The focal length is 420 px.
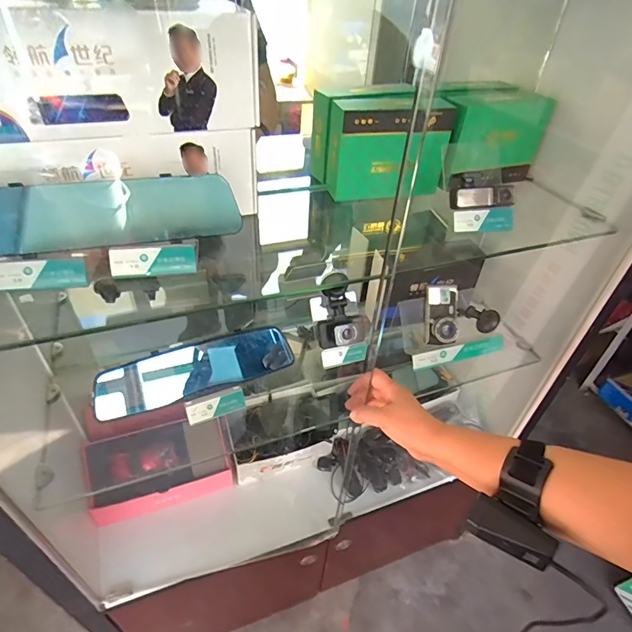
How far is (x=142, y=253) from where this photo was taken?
0.464 meters

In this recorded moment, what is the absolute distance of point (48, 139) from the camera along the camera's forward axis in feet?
1.486

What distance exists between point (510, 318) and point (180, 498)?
0.775 metres

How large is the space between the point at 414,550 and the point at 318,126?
3.780 feet

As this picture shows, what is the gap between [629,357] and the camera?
1651 mm

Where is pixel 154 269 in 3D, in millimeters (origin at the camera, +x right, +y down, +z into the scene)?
(-180, -52, 468)

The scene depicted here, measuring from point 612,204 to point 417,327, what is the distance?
803mm

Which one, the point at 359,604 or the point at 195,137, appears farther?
the point at 359,604

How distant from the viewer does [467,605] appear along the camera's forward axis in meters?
1.134

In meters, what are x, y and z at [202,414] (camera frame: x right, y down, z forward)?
(-0.176, 0.153, 0.650)

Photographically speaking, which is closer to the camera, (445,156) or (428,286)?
(445,156)

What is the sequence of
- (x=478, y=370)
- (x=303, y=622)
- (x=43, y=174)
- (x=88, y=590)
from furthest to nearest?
(x=303, y=622) > (x=478, y=370) > (x=88, y=590) > (x=43, y=174)

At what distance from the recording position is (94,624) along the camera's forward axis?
2.418 ft

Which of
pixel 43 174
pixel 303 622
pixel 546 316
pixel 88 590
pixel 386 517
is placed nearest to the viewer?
pixel 43 174

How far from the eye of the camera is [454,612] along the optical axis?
1.125 meters

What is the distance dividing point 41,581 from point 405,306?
0.701 metres

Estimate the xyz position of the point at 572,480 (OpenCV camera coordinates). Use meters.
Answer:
(0.217, 0.140, 0.355)

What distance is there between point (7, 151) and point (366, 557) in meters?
1.222

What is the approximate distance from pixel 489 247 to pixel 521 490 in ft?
1.588

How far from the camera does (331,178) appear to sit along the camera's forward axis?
0.642 meters

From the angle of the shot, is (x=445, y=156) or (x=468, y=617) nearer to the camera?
(x=445, y=156)

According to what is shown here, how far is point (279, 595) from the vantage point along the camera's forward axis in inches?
43.43

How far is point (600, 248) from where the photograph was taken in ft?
2.150
